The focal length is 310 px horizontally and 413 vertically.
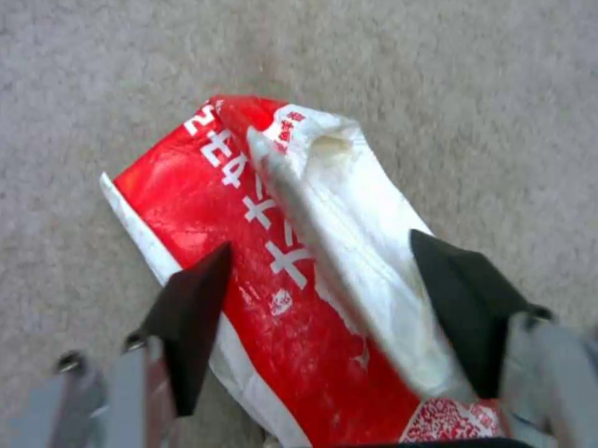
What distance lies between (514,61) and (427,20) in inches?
2.11

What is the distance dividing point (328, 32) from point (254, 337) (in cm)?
12.4

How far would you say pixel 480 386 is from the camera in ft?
0.315

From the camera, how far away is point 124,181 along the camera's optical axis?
0.131 meters

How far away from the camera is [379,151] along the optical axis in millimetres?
149

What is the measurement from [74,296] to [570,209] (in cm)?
22.7

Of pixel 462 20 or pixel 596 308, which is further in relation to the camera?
pixel 462 20

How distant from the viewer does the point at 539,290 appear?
0.139 meters

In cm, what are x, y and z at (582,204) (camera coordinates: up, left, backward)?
(0.6, -14.4, -15.5)

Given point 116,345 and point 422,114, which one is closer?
point 116,345

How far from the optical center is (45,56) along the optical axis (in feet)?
0.467

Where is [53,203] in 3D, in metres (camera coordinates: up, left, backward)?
(0.005, 0.100, -0.125)

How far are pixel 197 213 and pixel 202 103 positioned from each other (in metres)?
0.042

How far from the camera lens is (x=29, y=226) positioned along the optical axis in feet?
0.397

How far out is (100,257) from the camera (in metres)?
0.121

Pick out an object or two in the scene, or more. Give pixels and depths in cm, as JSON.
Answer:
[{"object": "wrapper", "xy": [250, 229], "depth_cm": 13.1}]

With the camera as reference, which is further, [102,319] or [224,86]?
[224,86]

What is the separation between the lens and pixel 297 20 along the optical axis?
166 mm
